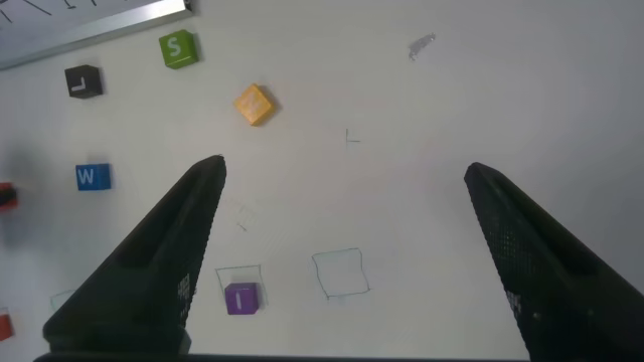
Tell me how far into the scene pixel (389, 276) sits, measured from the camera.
About 32.7 cm
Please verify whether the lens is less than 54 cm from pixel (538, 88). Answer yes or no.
Yes
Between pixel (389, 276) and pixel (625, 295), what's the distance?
About 26.5 cm
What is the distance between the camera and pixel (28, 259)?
About 40.3 cm
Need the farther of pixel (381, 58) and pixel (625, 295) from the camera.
Pixel (381, 58)
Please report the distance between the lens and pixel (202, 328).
About 36.8 cm
